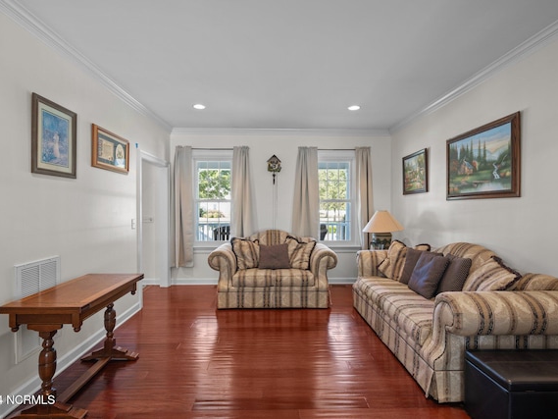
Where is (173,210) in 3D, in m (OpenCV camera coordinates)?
(-1.75, 0.02, 5.24)

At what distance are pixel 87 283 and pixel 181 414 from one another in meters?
1.28

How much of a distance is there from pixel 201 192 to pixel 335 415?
4.18 meters

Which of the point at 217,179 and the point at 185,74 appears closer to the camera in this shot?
the point at 185,74

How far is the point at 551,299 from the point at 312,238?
126 inches

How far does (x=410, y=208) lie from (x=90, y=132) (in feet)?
13.7

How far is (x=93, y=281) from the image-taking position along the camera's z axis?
2624 mm

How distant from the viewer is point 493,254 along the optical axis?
2.83 meters

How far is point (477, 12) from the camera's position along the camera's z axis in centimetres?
211

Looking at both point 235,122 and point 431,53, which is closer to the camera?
point 431,53

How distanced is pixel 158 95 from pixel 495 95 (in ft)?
11.6

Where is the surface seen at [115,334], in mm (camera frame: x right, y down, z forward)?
(-1722, 1310, 3332)

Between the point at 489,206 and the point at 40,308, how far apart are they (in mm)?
3640

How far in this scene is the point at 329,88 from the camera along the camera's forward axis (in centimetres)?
350

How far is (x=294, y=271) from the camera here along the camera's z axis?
429 centimetres

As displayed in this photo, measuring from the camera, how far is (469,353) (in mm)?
2020

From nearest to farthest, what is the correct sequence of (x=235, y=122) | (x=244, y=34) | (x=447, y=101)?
(x=244, y=34)
(x=447, y=101)
(x=235, y=122)

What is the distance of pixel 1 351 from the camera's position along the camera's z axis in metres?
2.01

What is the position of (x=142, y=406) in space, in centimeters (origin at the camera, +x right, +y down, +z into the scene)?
(-91, 132, 212)

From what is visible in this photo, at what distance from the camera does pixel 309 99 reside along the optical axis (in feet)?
12.6

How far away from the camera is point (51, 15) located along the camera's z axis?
7.17ft

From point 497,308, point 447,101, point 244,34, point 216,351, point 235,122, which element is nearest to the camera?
point 497,308

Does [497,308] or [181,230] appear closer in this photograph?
[497,308]
